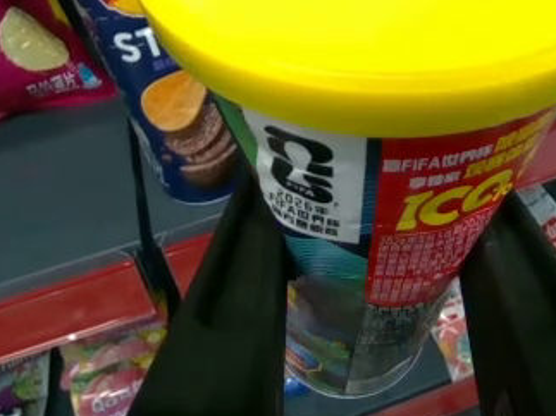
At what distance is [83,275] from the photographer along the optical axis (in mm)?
335

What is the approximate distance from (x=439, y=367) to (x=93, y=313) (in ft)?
1.53

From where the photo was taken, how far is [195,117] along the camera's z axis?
304 millimetres

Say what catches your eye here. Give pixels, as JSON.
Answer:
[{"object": "held can", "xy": [398, 35]}]

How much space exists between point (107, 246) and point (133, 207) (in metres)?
0.03

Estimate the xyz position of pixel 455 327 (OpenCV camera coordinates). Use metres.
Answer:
(0.218, 0.146, 0.679)

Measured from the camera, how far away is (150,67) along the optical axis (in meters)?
0.28

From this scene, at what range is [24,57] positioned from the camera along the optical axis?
422 millimetres

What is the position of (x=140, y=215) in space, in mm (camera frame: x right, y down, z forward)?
(-87, 4, 366)

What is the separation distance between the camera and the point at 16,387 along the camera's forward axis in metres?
0.75

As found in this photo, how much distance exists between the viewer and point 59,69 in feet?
1.43

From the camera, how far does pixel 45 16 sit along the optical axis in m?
0.45

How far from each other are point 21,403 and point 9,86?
1.506ft

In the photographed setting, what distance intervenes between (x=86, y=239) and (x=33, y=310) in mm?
49

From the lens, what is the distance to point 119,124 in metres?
0.43
